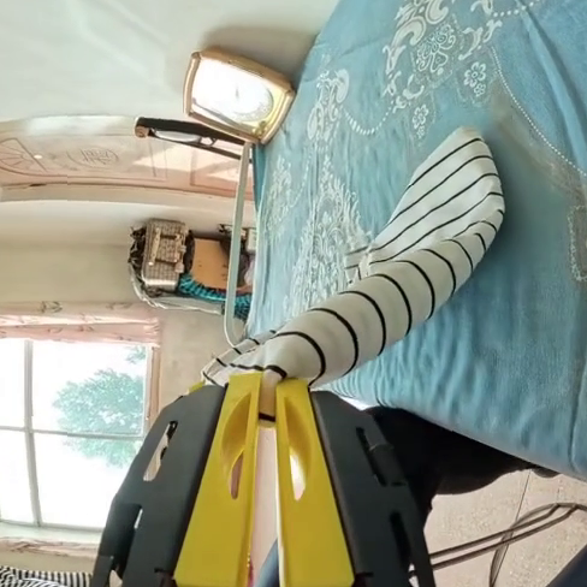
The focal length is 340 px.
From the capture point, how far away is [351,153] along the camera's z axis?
720 mm

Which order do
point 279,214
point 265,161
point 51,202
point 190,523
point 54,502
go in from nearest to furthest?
point 190,523, point 279,214, point 265,161, point 51,202, point 54,502

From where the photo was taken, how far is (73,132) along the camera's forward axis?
1.674 metres

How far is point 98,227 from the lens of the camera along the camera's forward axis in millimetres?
3005

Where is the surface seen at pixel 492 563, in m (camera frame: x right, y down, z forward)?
(0.660, 0.769, 0.719)

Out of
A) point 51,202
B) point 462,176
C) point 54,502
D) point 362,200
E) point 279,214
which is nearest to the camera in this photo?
point 462,176

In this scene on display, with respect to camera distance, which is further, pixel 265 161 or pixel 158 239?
pixel 158 239

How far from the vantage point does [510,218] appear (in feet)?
1.023

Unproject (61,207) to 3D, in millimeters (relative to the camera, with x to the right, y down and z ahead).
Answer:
(-1939, -864, 2521)

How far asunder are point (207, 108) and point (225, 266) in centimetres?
195.7

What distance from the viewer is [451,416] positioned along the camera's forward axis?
0.356 m

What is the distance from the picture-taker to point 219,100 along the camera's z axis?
130.4 centimetres

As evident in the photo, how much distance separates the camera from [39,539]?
8.826ft

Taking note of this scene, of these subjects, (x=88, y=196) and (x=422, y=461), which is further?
(x=88, y=196)

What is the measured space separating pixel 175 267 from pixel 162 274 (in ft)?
0.402

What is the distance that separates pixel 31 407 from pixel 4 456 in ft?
2.915

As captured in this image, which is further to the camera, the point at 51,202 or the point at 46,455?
the point at 46,455

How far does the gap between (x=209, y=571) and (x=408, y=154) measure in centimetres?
56.8

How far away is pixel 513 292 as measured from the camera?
11.78 inches

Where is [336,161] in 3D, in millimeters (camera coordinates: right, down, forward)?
(104, -318, 804)

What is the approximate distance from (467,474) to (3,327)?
4492 mm

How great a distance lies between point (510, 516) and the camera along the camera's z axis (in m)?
0.740

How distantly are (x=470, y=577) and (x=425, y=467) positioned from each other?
0.853 m
